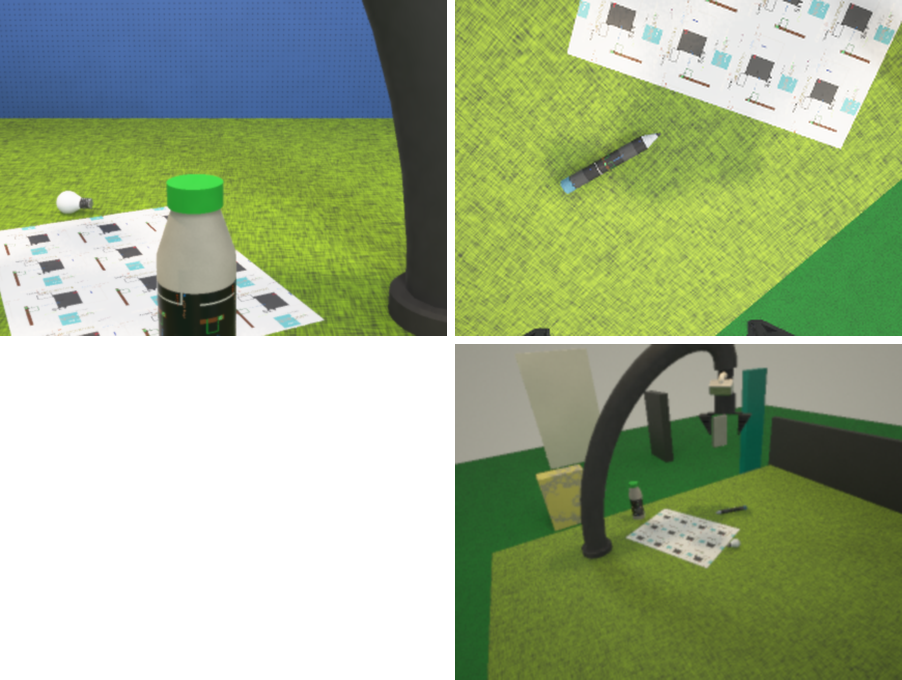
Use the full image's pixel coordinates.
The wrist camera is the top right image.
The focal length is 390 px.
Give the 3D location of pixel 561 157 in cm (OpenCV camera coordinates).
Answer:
(-12.4, -1.0, 39.8)

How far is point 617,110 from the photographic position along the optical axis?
39.6cm

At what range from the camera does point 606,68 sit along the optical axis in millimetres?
386

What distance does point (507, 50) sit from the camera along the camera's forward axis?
0.372m

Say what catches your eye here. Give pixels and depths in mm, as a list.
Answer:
- marker [608, 163]: 390 mm

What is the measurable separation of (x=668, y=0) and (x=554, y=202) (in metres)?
0.229

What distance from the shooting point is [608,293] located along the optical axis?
43.7 centimetres

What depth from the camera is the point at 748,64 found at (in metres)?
0.402

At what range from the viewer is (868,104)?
16.75 inches

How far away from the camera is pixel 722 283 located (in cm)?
45.1

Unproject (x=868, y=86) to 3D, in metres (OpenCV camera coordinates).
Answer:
(0.190, -0.080, 0.421)

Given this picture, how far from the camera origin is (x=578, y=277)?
42.8 centimetres
